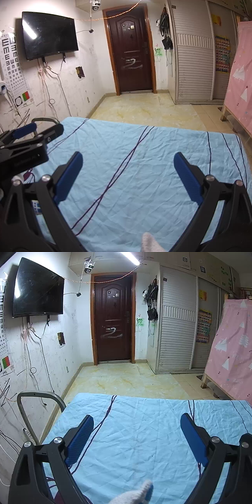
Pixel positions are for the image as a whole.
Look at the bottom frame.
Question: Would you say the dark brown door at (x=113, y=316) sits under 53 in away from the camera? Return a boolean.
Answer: false

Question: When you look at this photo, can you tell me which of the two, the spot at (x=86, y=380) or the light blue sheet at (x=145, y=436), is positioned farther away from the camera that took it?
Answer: the spot at (x=86, y=380)

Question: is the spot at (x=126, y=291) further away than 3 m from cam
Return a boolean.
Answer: false

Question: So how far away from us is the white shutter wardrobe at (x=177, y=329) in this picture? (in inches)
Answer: 69.7 in

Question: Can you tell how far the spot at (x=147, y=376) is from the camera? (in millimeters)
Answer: 2077 mm

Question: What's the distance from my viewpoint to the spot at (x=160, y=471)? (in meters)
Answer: 0.140 m

